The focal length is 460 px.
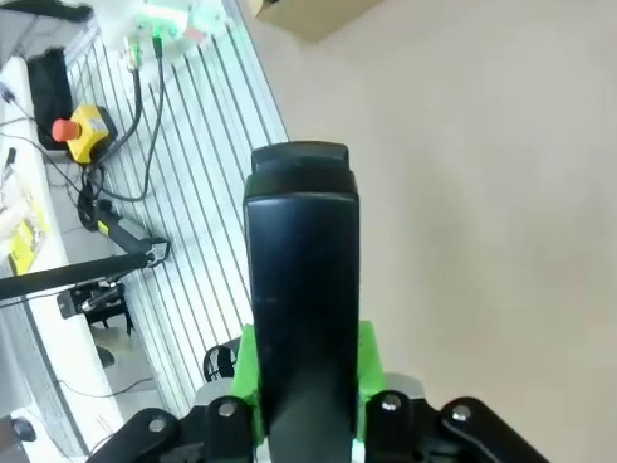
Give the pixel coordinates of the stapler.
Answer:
[304,291]

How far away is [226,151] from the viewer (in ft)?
2.019

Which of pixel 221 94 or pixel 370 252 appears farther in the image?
pixel 221 94

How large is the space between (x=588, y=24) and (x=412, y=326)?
0.280 m

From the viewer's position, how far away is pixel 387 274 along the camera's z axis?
37.3 cm

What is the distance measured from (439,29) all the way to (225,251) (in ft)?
1.394

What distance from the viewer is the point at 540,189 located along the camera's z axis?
305 mm

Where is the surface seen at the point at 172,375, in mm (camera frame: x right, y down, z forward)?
(-232, 248, 727)

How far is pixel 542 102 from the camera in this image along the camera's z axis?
29.6 cm

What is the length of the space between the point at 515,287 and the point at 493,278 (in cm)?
1.9

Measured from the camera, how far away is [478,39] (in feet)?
1.028

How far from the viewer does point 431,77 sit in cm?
33.6

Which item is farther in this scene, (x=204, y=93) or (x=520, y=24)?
(x=204, y=93)

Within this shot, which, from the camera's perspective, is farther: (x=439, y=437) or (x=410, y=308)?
(x=410, y=308)

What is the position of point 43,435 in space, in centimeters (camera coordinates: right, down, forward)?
(-59.1, 46.2, 82.2)

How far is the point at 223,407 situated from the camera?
4.21 inches

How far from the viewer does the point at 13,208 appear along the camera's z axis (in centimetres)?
72.0

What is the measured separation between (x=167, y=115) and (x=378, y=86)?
0.417 meters
